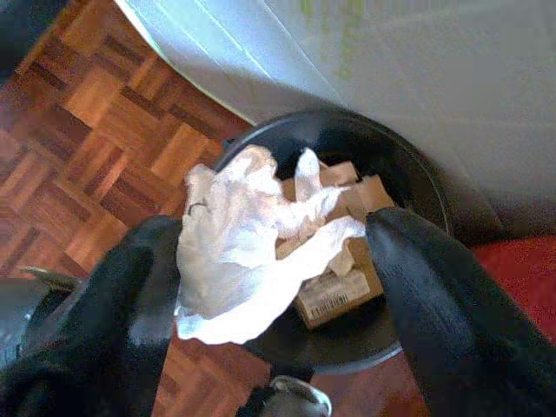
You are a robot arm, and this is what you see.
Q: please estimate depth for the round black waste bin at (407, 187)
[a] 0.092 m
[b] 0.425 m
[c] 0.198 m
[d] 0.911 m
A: [b] 0.425 m
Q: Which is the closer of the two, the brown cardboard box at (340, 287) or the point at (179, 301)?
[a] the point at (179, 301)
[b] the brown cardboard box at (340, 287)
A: [a] the point at (179, 301)
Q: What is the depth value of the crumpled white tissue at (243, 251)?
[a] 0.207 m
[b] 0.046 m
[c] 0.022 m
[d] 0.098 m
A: [d] 0.098 m
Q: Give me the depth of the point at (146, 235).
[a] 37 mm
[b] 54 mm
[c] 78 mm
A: [c] 78 mm
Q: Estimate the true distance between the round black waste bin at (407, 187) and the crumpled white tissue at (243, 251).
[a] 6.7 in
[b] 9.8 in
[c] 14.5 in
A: [c] 14.5 in
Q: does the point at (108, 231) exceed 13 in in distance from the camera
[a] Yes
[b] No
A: [a] Yes
